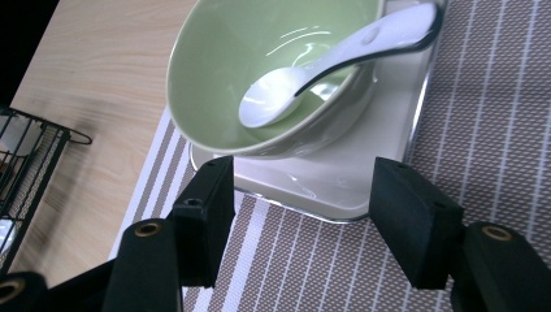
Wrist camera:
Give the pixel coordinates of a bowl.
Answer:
[222, 72]
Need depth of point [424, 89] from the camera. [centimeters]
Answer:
Around 15.0 centimeters
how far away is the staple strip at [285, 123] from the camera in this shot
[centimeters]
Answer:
Not in the image
